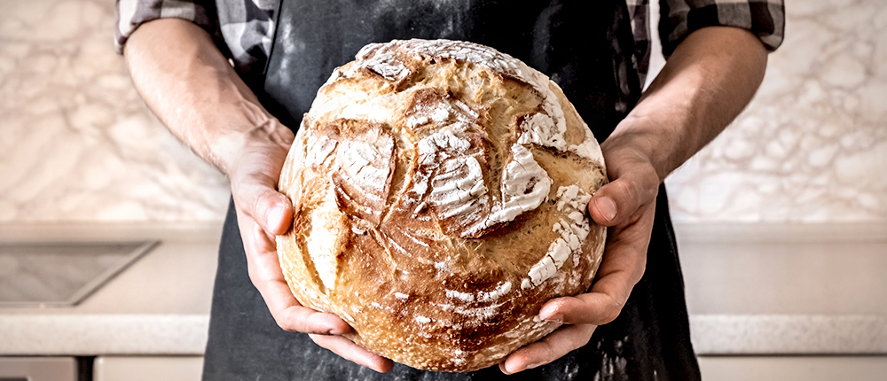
* **the loaf of bread_width:** 24.5 cm
* **distance from camera to the loaf of bread:** 56.3 cm
